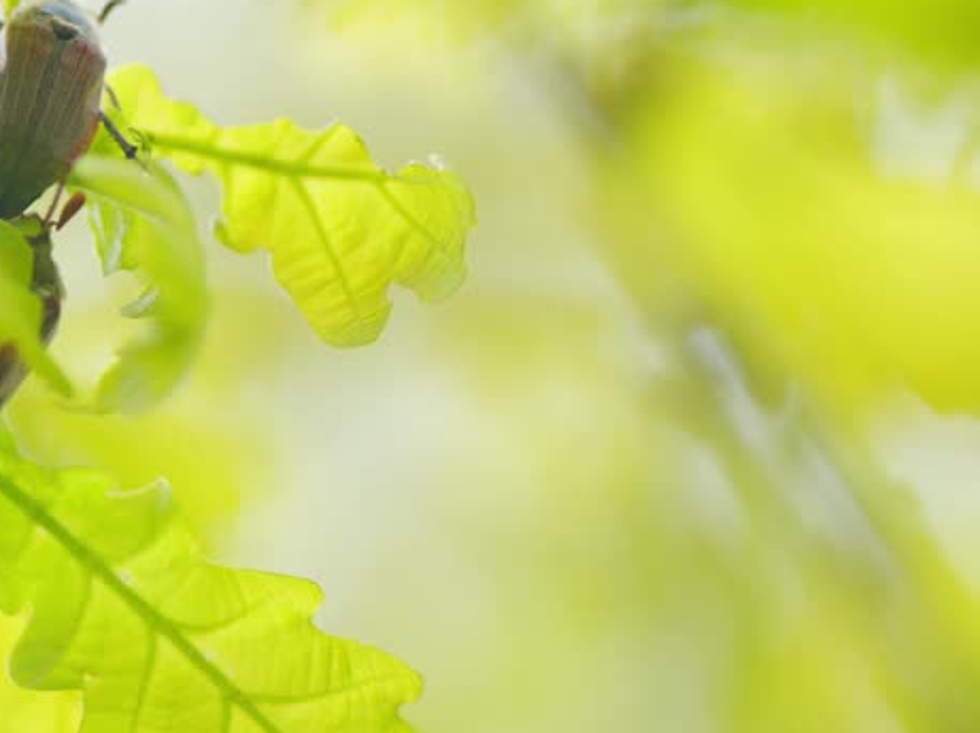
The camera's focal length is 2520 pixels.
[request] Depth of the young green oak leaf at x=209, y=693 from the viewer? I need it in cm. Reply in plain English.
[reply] From the lens, the young green oak leaf at x=209, y=693 is about 25.9 cm away.
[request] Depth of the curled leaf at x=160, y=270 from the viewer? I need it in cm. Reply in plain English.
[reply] From the lens, the curled leaf at x=160, y=270 is about 23.7 cm away.
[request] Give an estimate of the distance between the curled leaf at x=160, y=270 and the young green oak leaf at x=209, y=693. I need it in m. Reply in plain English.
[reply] The real-world distance between the curled leaf at x=160, y=270 and the young green oak leaf at x=209, y=693 is approximately 0.048 m.
